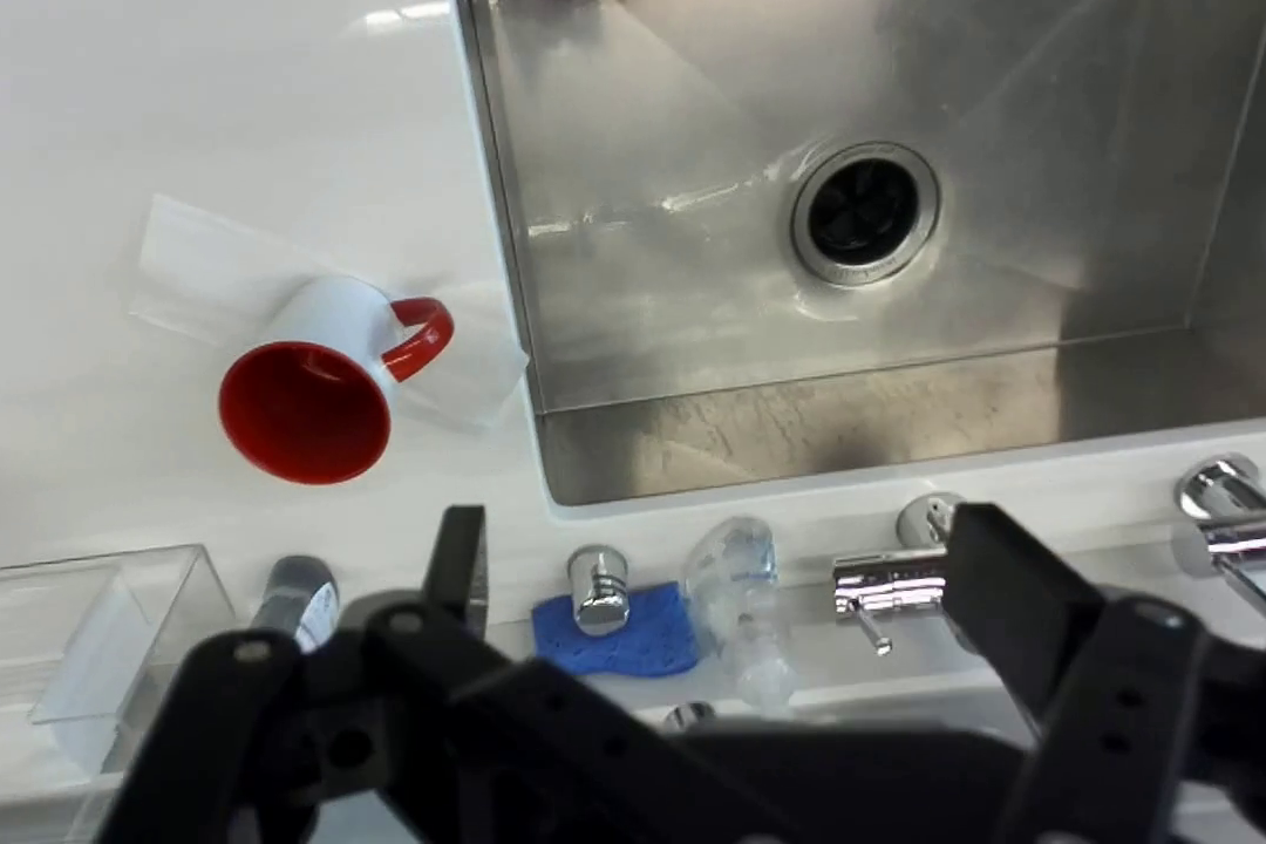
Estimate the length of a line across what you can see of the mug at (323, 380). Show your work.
Actual size ≈ 12.7 cm
Edges: (269, 472), (378, 290)
Apparent size = √((378 - 269)² + (472 - 290)²) = 212 px
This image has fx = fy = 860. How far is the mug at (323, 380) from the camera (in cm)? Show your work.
Distance from the camera = focal length · actual size / apparent size = 860 · 12.7 / 212 = 51.5 cm
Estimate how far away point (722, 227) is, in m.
0.713
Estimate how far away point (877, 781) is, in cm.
8.9
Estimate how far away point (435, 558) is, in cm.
13.6
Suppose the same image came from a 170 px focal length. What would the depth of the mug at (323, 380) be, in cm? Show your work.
Distance from the camera = focal length · actual size / apparent size = 170 · 12.7 / 212 = 10.2 cm
